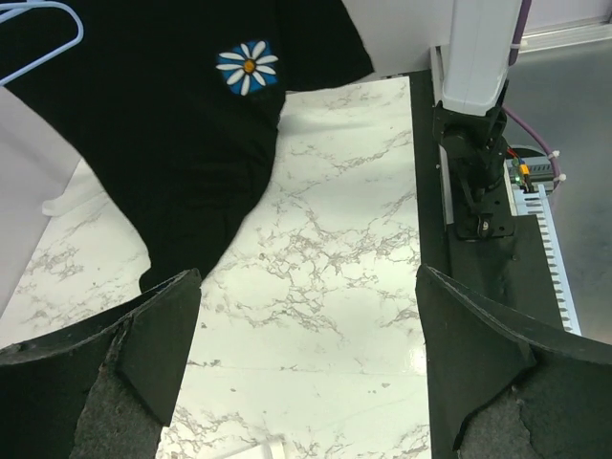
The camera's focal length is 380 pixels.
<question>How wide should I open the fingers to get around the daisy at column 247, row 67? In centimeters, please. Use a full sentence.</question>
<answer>Side to side, the width of the daisy at column 247, row 67 is about 7.5 centimeters.</answer>
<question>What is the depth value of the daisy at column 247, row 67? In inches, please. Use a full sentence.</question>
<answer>The daisy at column 247, row 67 is at a depth of 19.5 inches.</answer>
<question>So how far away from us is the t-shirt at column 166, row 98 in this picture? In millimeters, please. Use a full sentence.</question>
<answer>In this image, the depth of the t-shirt at column 166, row 98 is roughly 470 millimeters.</answer>
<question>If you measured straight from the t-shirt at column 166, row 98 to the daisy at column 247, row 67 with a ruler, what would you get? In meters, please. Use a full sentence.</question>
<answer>Taking depth into account, the t-shirt at column 166, row 98 and the daisy at column 247, row 67 are 0.112 meters apart.</answer>
